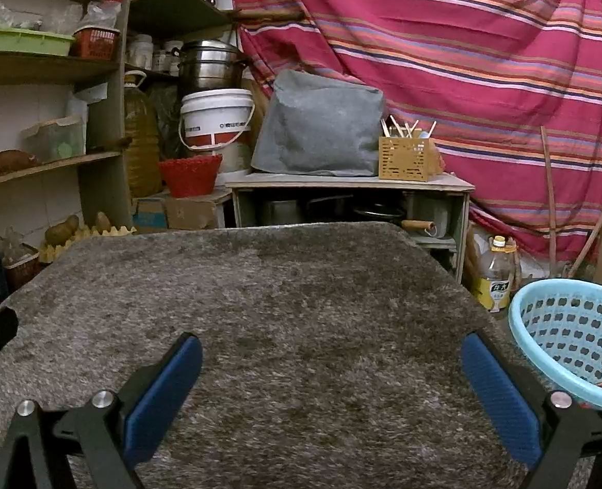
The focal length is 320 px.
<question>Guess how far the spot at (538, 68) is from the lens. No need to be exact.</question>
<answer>0.96 m</answer>
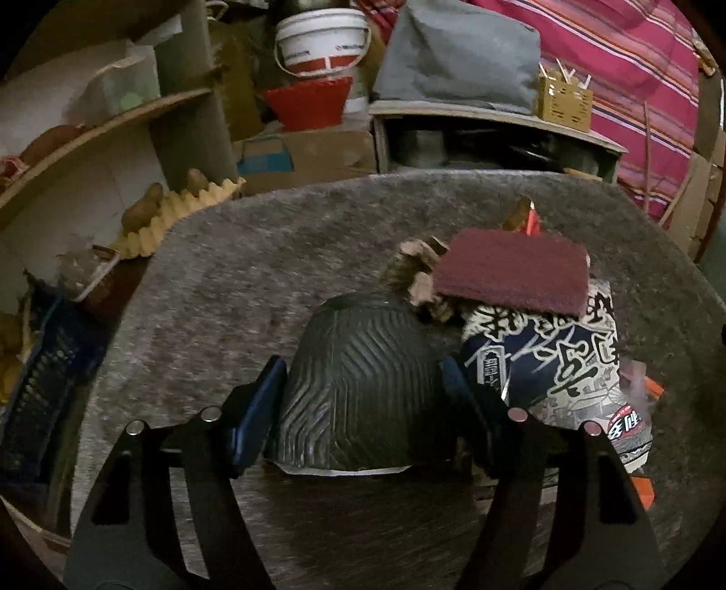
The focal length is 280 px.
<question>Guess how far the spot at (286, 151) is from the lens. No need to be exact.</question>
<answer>0.59 m</answer>
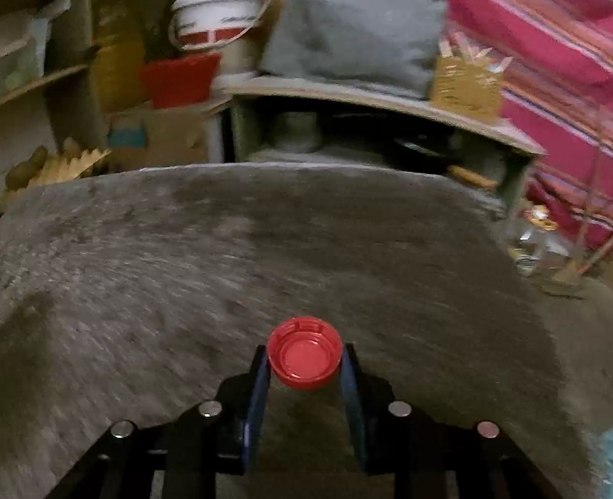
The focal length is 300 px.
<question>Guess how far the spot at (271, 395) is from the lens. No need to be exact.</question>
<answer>0.16 m</answer>
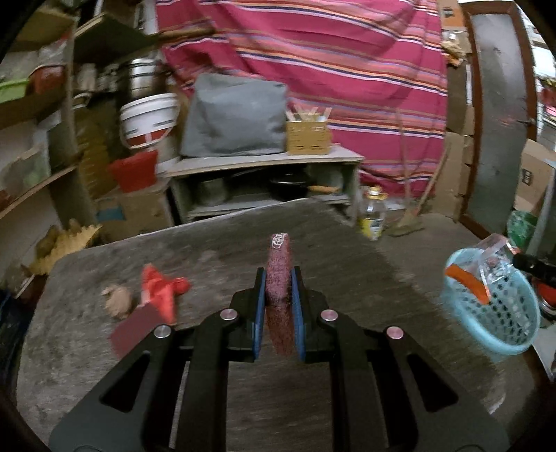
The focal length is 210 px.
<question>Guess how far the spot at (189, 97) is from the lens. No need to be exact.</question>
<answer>0.95 m</answer>
